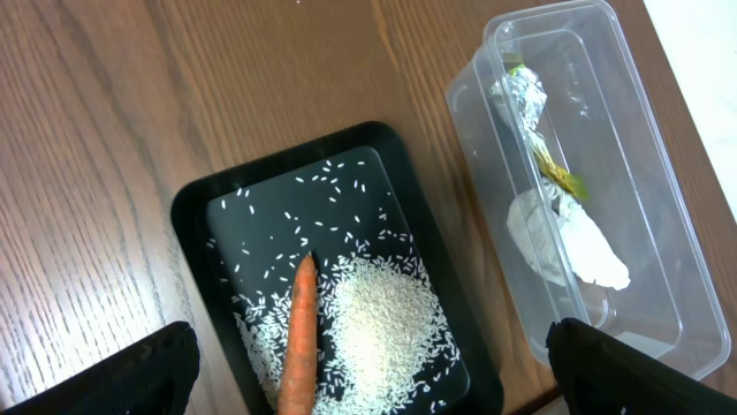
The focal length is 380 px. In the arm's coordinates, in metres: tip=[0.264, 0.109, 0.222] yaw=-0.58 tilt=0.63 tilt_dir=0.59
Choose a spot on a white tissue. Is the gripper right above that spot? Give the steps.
White tissue: pixel (597, 265)
Going straight down, the gripper lands at: (294, 280)
Offset right in the image ≈ 0.272 m
Offset up in the image ≈ 0.012 m
Image right, in the arm's axes = (cos(yaw), sin(yaw)) = (cos(-0.58), sin(-0.58)) = (0.836, -0.548)
Image up, in the arm's axes = (-sin(yaw), cos(yaw)) = (0.548, 0.836)
Move = offset right · image right + offset up · image up = 0.272 · (0.836, -0.548) + 0.012 · (0.548, 0.836) = (0.234, -0.139) m
Goal = tip + move = (0.264, 0.109) + (0.234, -0.139) = (0.498, -0.030) m
Distance to move = √(0.234² + (-0.139)²) = 0.272 m
Lined up (within 0.02 m)? 0.272 ≥ 0.02, so no
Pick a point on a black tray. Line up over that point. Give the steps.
Black tray: pixel (366, 143)
Going straight down, the gripper lands at: (294, 280)
Offset right in the image ≈ 0.059 m
Offset up in the image ≈ 0.119 m
Image right, in the arm's axes = (cos(yaw), sin(yaw)) = (cos(-0.58), sin(-0.58)) = (0.836, -0.548)
Image up, in the arm's axes = (-sin(yaw), cos(yaw)) = (0.548, 0.836)
Move = offset right · image right + offset up · image up = 0.059 · (0.836, -0.548) + 0.119 · (0.548, 0.836) = (0.115, 0.067) m
Goal = tip + move = (0.264, 0.109) + (0.115, 0.067) = (0.379, 0.176) m
Distance to move = √(0.115² + 0.067²) = 0.133 m
Already lined up (within 0.02 m)? 0.133 ≥ 0.02, so no
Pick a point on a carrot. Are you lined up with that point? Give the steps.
Carrot: pixel (301, 362)
Going straight down, the gripper lands at: (294, 280)
Offset right in the image ≈ 0.006 m
Offset up in the image ≈ -0.062 m
Image right, in the arm's axes = (cos(yaw), sin(yaw)) = (cos(-0.58), sin(-0.58)) = (0.836, -0.548)
Image up, in the arm's axes = (-sin(yaw), cos(yaw)) = (0.548, 0.836)
Move = offset right · image right + offset up · image up = 0.006 · (0.836, -0.548) + (-0.062) · (0.548, 0.836) = (-0.029, -0.055) m
Goal = tip + move = (0.264, 0.109) + (-0.029, -0.055) = (0.235, 0.054) m
Distance to move = √((-0.029)² + (-0.055)²) = 0.062 m
Lined up (within 0.02 m)? 0.062 ≥ 0.02, so no
